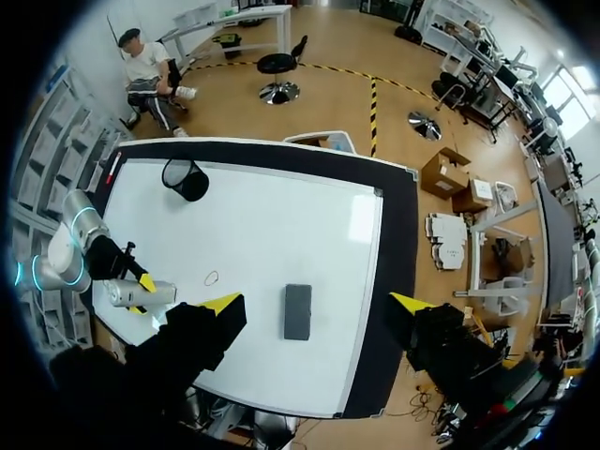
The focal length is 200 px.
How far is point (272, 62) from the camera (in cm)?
116.0
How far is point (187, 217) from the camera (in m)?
0.417
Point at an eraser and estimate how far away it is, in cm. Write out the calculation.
Location: (299, 312)
Edge pixels: (284, 312), (311, 312)
Size in the image = 311 - 284 = 27 px
True size: about 4.9 cm
Distance = focal length * true size / size in the image = 200 * 4.9 / 27 = 36.3 cm
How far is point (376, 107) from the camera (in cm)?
154.4
